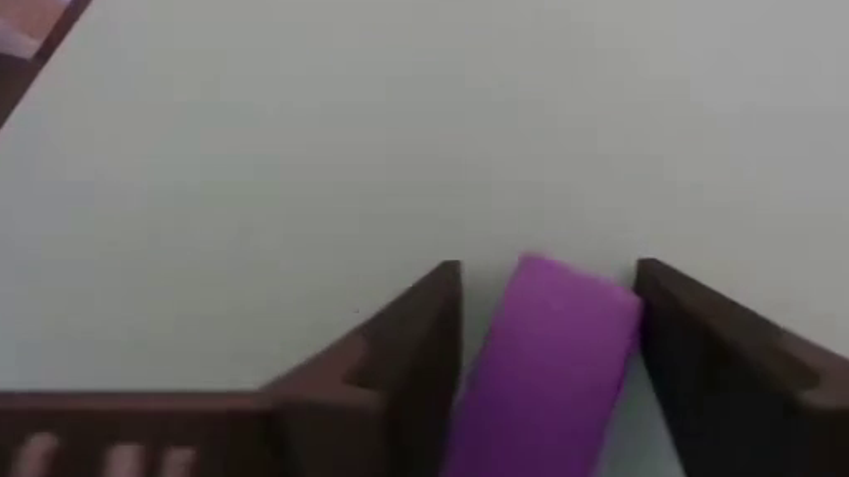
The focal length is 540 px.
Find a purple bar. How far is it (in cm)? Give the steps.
Position in the image: (545, 361)
Edge pixels: (474, 364), (612, 410)
Size in pixels = sqrt((612 - 474)^2 + (410 - 364)^2) = 145 px
Physical size ≈ 2.3 cm
Depth = focal length * physical size / size in pixels = 540 * 2.3 / 145 = 8.6 cm
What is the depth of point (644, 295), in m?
0.099
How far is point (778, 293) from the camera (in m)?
0.110
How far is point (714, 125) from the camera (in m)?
0.120
